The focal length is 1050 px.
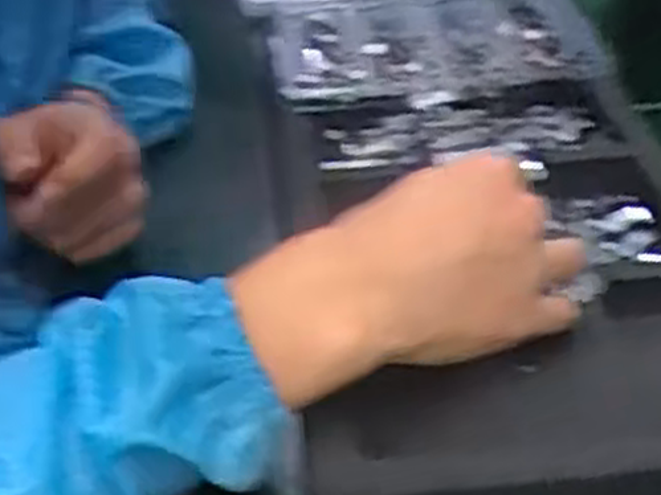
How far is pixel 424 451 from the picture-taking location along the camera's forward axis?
40.6 cm

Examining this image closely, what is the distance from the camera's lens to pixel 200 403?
14.96 inches

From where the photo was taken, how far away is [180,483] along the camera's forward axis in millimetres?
390

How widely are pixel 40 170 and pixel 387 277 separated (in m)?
0.201

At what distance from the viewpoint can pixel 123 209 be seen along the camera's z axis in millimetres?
549

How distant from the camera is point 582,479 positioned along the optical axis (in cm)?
39.7

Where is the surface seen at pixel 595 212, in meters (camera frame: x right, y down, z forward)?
(0.148, -0.020, 0.590)

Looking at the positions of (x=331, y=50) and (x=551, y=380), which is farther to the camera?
(x=331, y=50)

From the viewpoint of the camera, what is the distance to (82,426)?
14.25 inches

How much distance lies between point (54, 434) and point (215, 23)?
0.547 metres

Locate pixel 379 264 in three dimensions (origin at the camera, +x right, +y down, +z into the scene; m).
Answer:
(0.019, 0.007, 0.415)

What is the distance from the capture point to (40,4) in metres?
0.589

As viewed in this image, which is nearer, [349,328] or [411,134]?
[349,328]

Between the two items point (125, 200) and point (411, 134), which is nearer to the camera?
point (125, 200)

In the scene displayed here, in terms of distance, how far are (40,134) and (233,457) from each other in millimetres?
226

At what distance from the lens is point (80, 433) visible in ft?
1.188

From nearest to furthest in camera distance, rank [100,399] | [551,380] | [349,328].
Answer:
[100,399] → [349,328] → [551,380]

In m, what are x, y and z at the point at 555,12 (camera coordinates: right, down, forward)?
(0.166, -0.172, 0.780)

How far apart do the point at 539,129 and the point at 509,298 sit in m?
0.258

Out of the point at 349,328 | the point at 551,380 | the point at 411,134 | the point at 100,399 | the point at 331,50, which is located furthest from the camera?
the point at 331,50

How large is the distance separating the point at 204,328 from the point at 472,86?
1.180 feet

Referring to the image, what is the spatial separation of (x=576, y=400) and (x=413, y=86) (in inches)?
12.12

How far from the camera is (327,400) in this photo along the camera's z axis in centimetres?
40.8
